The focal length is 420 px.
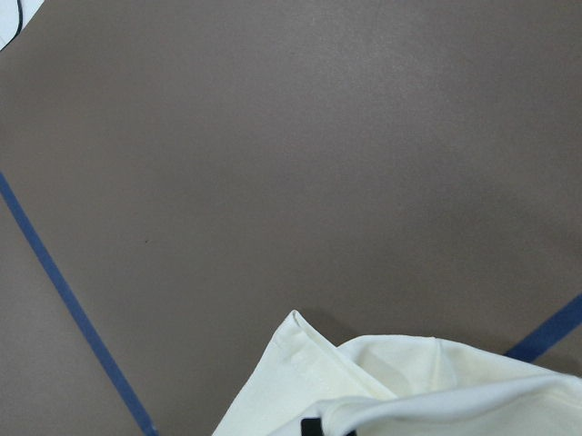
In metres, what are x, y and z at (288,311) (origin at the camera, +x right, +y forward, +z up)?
(-0.002, 0.240, -0.054)

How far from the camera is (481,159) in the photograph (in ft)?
0.70

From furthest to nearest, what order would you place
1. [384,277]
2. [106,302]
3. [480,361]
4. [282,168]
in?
[106,302]
[282,168]
[384,277]
[480,361]

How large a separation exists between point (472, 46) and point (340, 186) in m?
0.10

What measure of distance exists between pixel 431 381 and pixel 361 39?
0.19 m

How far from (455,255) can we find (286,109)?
0.13m

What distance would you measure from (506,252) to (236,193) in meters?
0.15

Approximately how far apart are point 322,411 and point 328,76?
178 millimetres

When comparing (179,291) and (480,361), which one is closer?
(480,361)

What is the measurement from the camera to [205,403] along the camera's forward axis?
0.830 feet

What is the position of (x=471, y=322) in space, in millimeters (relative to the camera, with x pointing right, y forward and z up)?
(88, 207, -53)

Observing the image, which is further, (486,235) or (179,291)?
(179,291)

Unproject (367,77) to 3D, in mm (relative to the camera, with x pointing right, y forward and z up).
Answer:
(43, 238, 79)

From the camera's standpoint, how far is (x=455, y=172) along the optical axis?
0.22 metres

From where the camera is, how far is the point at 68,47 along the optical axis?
1.050 feet

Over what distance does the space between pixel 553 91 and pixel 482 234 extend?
7.8 centimetres

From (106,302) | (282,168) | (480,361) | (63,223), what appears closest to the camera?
(480,361)

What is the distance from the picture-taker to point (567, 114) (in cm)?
20.2

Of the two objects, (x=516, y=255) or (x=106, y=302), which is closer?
(x=516, y=255)

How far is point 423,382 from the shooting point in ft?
0.68

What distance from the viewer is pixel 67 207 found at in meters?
0.31

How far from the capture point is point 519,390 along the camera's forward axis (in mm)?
177

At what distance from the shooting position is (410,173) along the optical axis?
224 mm
